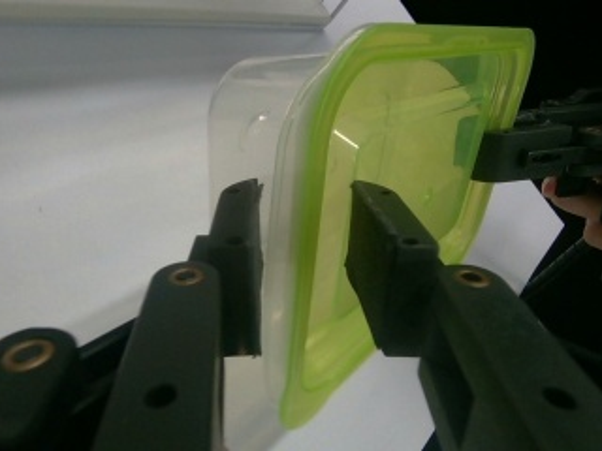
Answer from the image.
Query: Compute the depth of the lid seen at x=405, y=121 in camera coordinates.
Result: about 17.4 centimetres
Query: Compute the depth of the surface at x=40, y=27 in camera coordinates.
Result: about 20.6 centimetres
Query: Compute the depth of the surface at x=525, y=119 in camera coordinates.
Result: about 21.7 centimetres
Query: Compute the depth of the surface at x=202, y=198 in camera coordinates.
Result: about 22.1 centimetres
